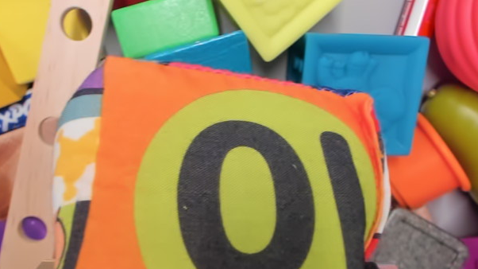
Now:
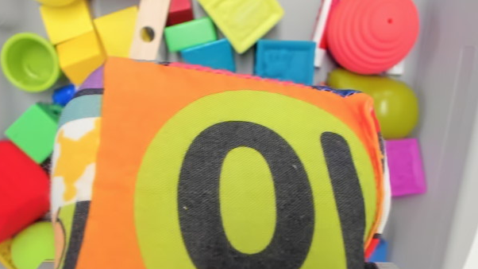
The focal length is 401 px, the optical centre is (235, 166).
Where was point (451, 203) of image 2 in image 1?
out of view
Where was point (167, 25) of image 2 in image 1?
[117, 6]
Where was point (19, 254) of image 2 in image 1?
out of view
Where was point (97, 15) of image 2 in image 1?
out of view
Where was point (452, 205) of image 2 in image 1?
out of view
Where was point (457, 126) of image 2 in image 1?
out of view
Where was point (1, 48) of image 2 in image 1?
out of view
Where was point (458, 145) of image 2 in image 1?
out of view
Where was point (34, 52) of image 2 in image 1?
out of view
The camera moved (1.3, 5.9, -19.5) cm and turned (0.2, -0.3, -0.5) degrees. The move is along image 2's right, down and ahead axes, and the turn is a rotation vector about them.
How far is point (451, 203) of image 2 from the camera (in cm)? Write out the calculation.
Match in image 1: out of view, so can't triangulate
Depth: about 37.5 cm
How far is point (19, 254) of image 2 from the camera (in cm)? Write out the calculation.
Match in image 1: out of view, so can't triangulate
Depth: about 42.9 cm
